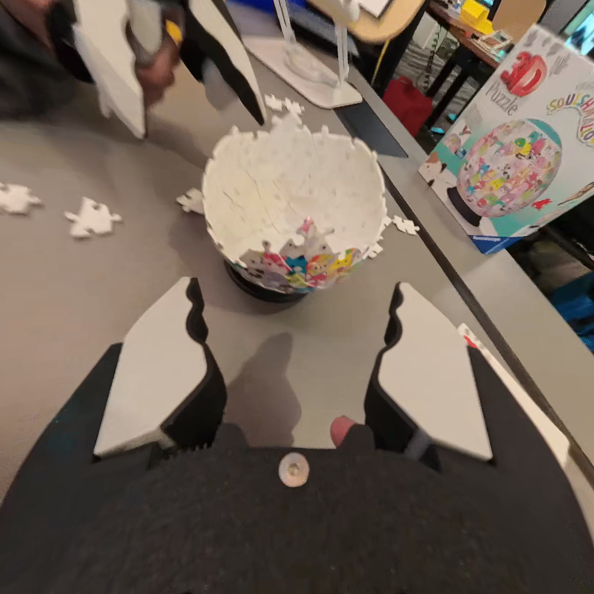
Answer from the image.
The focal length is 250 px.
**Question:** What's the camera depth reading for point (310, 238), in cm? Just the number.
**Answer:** 13.3

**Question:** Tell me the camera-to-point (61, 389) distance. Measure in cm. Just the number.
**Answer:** 14.5

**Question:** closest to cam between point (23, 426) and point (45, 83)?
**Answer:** point (23, 426)

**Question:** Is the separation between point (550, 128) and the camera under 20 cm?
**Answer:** No.

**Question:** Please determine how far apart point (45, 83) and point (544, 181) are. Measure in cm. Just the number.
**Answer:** 55.5

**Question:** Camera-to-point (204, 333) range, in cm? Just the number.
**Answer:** 10.3

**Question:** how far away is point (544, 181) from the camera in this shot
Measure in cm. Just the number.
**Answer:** 30.6

